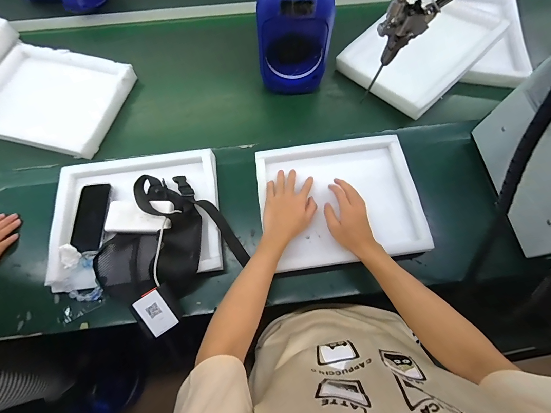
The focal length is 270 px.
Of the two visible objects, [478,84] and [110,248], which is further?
[478,84]

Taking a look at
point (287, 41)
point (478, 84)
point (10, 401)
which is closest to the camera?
point (287, 41)

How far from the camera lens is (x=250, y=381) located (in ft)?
1.73

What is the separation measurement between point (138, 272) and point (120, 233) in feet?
0.32

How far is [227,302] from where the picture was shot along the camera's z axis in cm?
47.1

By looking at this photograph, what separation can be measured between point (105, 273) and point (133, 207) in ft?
0.48

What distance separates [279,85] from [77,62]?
0.57 meters

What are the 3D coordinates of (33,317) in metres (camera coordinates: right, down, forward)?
(-0.502, 0.230, 0.565)

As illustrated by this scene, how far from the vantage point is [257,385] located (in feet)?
1.69

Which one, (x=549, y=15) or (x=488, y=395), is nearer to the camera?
(x=488, y=395)

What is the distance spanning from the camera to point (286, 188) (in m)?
0.61

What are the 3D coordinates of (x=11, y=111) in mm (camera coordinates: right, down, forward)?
(-689, -248, 711)

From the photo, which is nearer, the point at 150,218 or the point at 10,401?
the point at 150,218

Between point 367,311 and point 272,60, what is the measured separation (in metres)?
0.66

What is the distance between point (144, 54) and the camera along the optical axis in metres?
0.79

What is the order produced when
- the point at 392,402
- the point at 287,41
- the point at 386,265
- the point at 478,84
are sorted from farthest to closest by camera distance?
1. the point at 478,84
2. the point at 287,41
3. the point at 386,265
4. the point at 392,402

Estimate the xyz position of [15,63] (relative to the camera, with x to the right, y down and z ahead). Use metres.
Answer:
(-0.743, -0.408, 0.778)

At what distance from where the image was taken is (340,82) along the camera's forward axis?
2.669ft

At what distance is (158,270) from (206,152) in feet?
0.94

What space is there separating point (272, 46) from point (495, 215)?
660mm

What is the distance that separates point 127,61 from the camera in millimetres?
784

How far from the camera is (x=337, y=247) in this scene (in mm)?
598

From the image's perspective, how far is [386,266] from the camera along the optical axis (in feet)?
1.67
